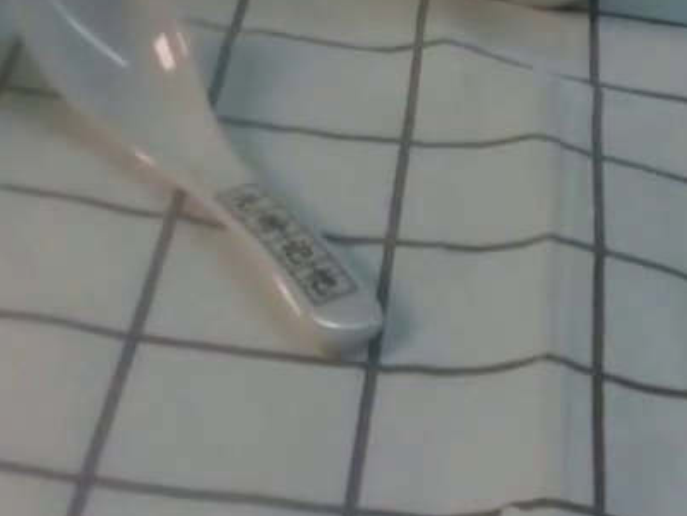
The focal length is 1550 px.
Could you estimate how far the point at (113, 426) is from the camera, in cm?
30.7 centimeters or so.
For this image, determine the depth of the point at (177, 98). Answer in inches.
Maybe 14.8 inches.
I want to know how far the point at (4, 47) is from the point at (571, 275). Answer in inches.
About 6.0 inches, straight-line.
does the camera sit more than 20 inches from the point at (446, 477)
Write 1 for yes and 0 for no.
0
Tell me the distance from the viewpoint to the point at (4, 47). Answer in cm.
I'd estimate 40.3 centimeters.
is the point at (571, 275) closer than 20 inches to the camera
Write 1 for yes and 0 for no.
1
